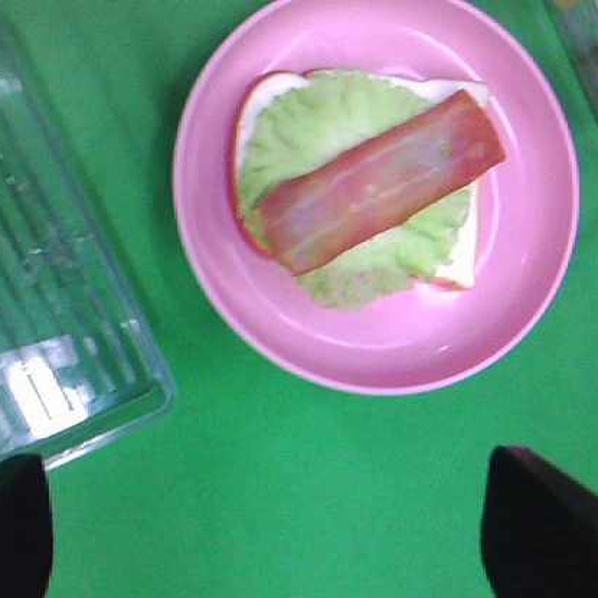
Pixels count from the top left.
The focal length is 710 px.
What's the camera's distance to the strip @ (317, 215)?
34.8 cm
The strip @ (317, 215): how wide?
4.3 cm
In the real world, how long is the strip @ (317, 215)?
12.3 cm
